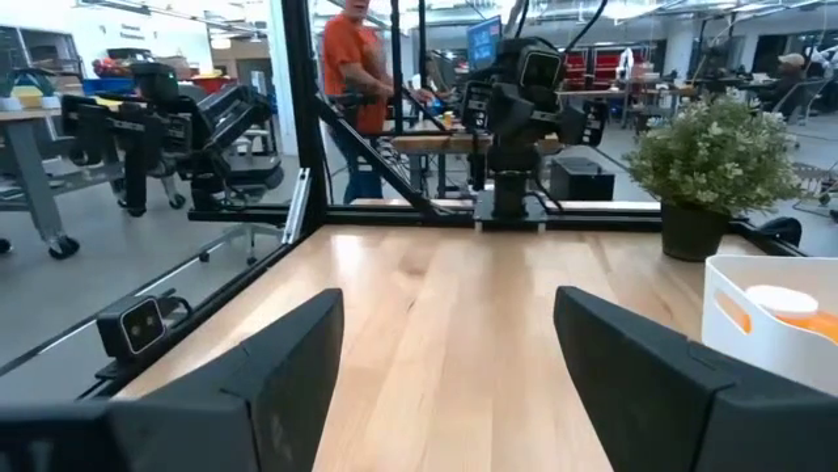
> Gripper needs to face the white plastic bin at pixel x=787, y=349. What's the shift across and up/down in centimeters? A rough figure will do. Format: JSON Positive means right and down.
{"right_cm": 25, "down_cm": 12}
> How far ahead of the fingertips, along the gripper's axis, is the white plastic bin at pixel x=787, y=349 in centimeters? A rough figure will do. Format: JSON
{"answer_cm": 16}
